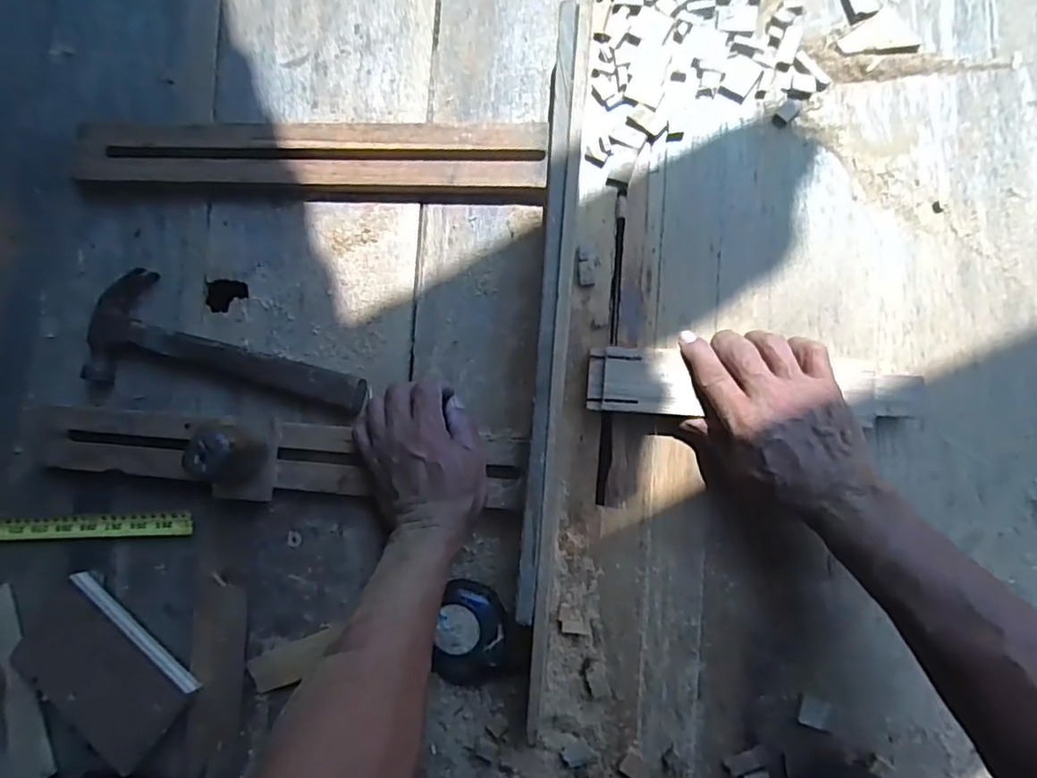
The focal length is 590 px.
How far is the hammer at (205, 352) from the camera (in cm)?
52.7
